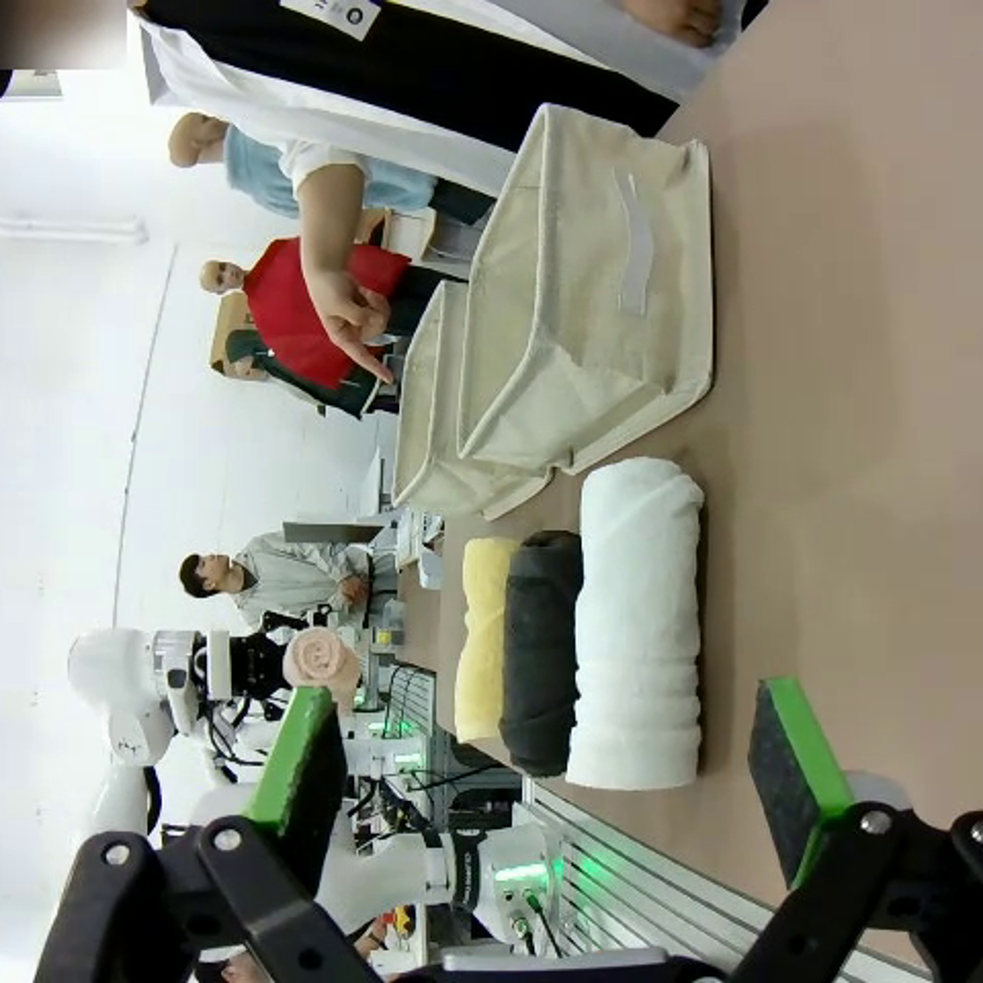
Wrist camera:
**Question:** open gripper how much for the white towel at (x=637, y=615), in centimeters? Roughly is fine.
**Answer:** 8

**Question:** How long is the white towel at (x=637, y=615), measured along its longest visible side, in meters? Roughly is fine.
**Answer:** 0.21

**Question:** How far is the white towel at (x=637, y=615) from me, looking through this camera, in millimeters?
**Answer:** 445

